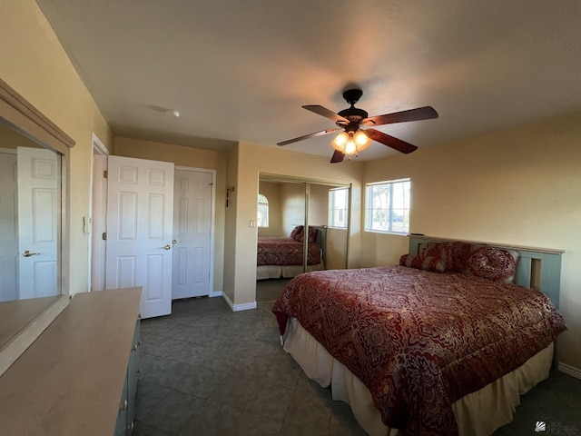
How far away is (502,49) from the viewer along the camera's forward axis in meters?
1.44

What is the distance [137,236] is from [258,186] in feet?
5.65

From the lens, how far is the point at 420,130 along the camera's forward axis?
2.82 metres

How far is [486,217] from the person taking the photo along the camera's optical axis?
9.57 feet

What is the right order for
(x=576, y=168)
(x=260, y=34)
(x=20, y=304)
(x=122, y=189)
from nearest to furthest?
(x=20, y=304) < (x=260, y=34) < (x=576, y=168) < (x=122, y=189)

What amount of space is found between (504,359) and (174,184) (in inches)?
168

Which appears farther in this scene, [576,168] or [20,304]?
[576,168]

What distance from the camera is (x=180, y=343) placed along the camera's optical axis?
104 inches

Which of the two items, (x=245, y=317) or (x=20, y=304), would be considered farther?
(x=245, y=317)

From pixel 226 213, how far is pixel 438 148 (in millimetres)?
3384

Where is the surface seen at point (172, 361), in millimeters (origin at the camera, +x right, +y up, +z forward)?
(-1129, -1382, 2314)

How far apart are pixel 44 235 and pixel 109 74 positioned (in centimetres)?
129

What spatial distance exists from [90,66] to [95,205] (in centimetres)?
172

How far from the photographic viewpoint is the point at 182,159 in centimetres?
386

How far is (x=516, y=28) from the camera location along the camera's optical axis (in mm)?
1279

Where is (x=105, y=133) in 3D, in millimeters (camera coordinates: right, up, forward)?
(-2186, 1004, 2852)

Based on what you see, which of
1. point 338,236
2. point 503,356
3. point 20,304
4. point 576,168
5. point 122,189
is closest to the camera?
point 20,304

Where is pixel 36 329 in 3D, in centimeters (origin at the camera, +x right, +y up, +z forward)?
(-122, -53, 116)

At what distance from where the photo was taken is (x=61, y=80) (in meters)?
1.53

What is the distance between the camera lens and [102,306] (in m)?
1.61

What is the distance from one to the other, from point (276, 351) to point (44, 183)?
7.67ft

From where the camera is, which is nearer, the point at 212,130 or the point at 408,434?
the point at 408,434

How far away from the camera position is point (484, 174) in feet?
9.62
